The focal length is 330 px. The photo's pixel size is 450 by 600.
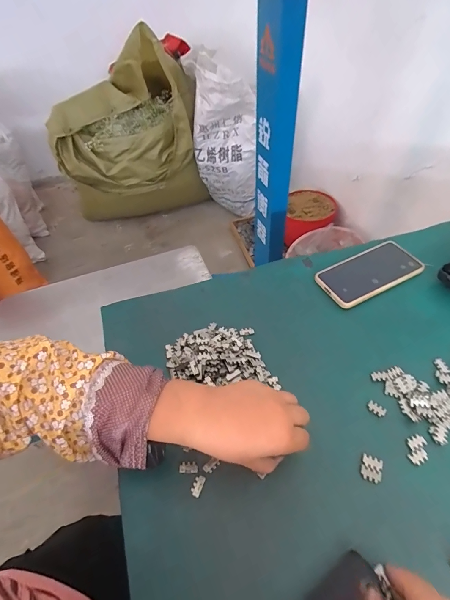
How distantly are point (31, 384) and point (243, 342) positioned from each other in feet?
0.828

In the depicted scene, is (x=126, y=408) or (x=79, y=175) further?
(x=79, y=175)

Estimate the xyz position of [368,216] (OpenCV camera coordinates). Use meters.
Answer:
(0.543, -0.318, 1.249)

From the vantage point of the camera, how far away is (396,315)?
469 mm

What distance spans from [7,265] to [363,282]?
1.389 meters

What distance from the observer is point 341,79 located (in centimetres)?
111.2

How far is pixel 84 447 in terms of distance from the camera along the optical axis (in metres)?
0.342

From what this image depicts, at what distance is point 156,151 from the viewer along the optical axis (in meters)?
1.441

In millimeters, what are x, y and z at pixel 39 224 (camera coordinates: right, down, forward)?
(-976, -396, 1738)

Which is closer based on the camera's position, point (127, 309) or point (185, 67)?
point (127, 309)

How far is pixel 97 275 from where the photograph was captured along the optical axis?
3.832 feet

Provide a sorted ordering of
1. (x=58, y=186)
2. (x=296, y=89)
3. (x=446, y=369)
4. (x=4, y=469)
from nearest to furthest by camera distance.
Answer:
(x=446, y=369)
(x=296, y=89)
(x=4, y=469)
(x=58, y=186)

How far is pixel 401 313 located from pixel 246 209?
1292 mm

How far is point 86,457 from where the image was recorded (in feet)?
1.108

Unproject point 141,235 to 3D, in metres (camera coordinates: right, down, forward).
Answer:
(-0.424, -0.325, 1.670)

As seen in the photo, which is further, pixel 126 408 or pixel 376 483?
pixel 376 483

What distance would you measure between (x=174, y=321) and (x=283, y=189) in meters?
0.485

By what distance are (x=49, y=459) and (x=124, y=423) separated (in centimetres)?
91.4

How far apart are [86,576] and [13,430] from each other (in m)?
0.226

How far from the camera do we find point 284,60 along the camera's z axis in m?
0.587

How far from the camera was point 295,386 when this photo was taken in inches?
16.31

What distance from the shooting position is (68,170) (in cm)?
153.3

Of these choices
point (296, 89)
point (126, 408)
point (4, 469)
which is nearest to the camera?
point (126, 408)
